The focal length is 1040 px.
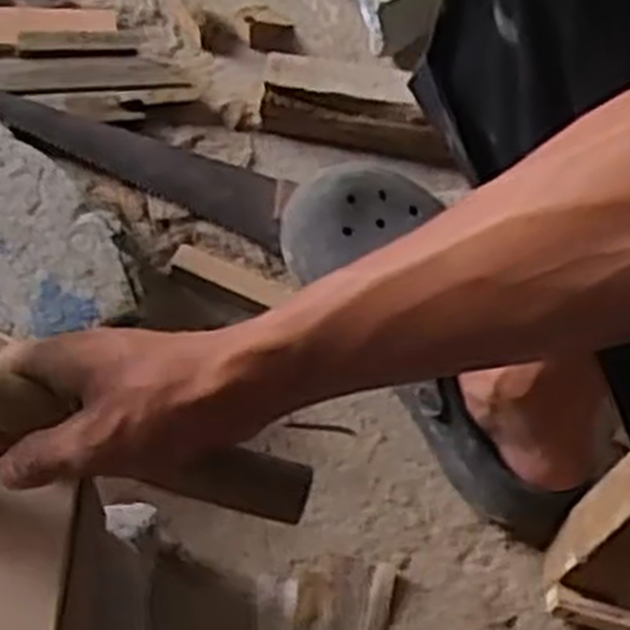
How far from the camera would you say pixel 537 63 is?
18.16 inches

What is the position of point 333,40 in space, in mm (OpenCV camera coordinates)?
(16, -235, 894)

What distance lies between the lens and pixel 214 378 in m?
0.42

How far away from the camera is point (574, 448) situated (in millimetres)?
618

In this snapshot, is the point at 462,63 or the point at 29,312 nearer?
the point at 462,63

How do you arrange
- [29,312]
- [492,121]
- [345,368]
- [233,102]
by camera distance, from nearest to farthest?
[345,368] → [492,121] → [29,312] → [233,102]

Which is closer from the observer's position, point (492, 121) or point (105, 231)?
point (492, 121)

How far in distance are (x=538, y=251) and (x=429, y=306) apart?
0.04m

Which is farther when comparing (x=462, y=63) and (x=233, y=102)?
(x=233, y=102)

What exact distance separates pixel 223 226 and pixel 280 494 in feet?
1.16

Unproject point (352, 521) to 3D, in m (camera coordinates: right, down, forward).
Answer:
(0.024, 0.134, 0.682)

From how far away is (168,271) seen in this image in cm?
75.2

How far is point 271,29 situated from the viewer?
87.5 cm

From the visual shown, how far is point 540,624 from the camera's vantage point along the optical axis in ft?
2.18

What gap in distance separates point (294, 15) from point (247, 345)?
21.74 inches

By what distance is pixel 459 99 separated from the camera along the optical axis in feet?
1.91

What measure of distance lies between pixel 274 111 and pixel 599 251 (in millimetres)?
502

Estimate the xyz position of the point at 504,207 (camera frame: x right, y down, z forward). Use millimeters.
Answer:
(66, -38, 370)

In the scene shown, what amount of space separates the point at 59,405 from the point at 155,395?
50 mm

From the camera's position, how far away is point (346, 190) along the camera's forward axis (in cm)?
69.4

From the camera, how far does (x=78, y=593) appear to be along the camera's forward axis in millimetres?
569

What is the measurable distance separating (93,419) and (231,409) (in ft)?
0.18

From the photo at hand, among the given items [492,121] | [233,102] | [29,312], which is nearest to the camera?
[492,121]
